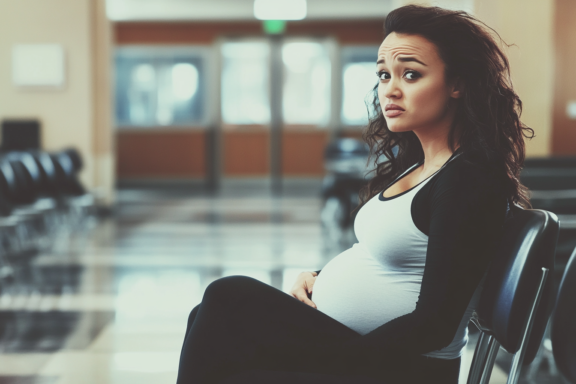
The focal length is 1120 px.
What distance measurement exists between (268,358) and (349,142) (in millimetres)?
13418

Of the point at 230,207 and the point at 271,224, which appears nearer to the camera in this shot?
the point at 271,224

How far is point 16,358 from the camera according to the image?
16.1 ft

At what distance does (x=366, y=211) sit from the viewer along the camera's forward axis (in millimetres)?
2451

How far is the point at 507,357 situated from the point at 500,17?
386 centimetres

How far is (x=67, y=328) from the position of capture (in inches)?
228

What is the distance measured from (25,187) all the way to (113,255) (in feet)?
3.63

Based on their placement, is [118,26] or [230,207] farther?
[118,26]

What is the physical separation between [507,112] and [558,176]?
4.28 metres

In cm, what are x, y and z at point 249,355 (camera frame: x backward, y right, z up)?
(-223, -8, -33)

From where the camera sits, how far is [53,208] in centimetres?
1142

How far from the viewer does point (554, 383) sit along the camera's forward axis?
172 inches

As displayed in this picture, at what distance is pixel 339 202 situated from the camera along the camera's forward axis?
37.2 ft

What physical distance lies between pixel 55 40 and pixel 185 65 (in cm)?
865

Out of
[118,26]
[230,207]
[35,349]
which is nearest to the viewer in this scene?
[35,349]

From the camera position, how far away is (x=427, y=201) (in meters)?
2.12

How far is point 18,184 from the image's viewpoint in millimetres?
9828

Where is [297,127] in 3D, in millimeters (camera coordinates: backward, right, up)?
(-22922, 189, 1323)

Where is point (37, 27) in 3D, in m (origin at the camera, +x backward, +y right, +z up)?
(-14.12, -3.17, 2.08)

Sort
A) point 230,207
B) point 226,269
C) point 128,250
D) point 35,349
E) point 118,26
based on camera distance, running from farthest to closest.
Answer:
point 118,26 → point 230,207 → point 128,250 → point 226,269 → point 35,349

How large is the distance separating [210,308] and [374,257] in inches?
14.0

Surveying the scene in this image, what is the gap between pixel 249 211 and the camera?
15.6 m

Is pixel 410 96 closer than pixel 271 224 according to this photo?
Yes
